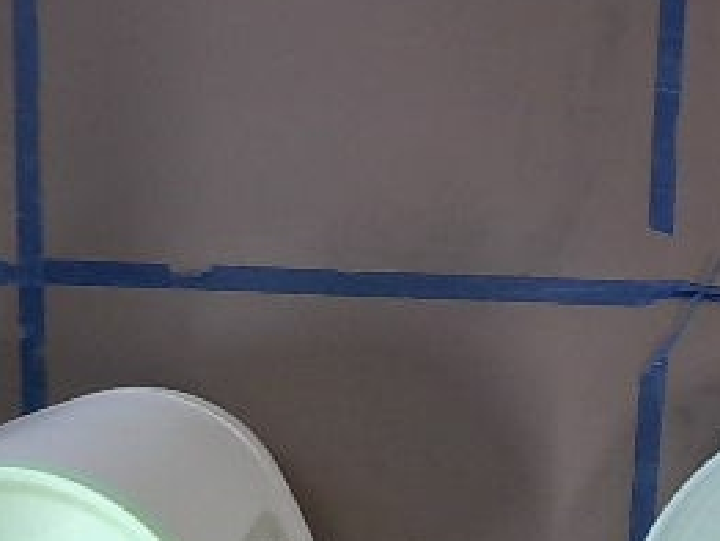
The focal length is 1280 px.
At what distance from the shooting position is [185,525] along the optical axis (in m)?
0.383

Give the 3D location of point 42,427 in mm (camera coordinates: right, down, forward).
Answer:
(-103, 52, 433)

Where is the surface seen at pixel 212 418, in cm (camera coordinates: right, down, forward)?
(-5.4, 5.6, 48.4)

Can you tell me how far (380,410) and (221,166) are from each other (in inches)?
4.49

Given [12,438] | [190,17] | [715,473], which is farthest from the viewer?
[190,17]

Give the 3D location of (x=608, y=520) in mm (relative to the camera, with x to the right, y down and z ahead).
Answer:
(100, 101, 504)

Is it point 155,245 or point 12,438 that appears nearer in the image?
point 12,438

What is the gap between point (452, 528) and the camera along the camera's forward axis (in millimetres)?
514

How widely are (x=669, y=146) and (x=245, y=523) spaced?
0.693 feet

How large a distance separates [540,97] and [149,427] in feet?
0.621

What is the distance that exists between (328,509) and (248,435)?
0.162 feet

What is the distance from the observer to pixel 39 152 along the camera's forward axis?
52.1cm

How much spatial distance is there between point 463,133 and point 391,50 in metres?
0.041

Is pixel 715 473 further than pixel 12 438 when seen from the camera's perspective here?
Yes

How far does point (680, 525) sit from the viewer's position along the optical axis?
0.480 metres

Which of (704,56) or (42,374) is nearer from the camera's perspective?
(704,56)

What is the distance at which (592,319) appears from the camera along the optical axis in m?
0.496

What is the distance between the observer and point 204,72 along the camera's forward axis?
1.665ft

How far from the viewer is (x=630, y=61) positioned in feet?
1.582

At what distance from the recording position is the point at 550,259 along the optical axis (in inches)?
19.51

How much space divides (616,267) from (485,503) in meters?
0.110

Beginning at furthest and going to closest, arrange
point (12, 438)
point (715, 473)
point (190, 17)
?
point (190, 17), point (715, 473), point (12, 438)

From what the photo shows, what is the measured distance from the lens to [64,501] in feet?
1.182
